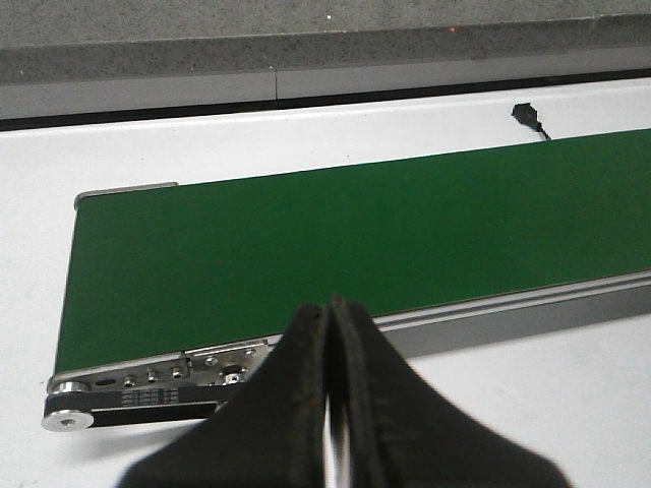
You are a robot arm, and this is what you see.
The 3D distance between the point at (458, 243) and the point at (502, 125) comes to 10.7 inches.
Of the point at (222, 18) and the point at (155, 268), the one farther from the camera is the point at (222, 18).
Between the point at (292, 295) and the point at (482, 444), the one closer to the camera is the point at (482, 444).
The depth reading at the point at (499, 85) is 25.3 inches.
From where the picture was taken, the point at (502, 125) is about 23.5 inches away.
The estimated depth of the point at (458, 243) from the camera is 15.2 inches.
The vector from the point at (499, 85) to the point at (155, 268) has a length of 19.4 inches.
